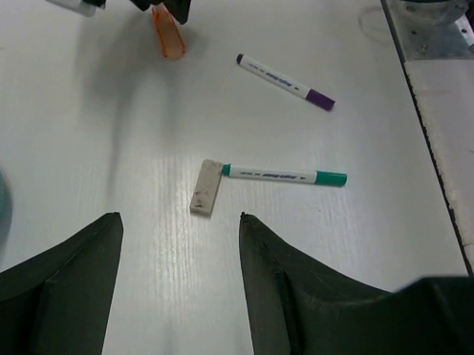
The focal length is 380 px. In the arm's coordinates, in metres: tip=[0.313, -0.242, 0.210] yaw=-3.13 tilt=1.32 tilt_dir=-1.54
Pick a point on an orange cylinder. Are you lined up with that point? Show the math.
Orange cylinder: at (168, 34)
Going straight down, the gripper lands at: (205, 298)
Gap right in the image ≈ -0.037 m
Gap up in the image ≈ 0.305 m
Image right, in the arm's axes = (cos(yaw), sin(yaw)) = (cos(-3.13), sin(-3.13)) = (-1.000, -0.012)
Image up, in the arm's axes = (-sin(yaw), cos(yaw)) = (0.012, -1.000)
Move = gap right · image right + gap up · image up = -0.037 · (-1.000, -0.012) + 0.305 · (0.012, -1.000) = (0.041, -0.305) m
New position = tip + move = (0.313, -0.242) + (0.041, -0.305) = (0.354, -0.547) m
Distance to move = √(0.041² + (-0.305)²) = 0.308 m
Lined up (within 0.02 m)? 0.308 ≥ 0.02, so no
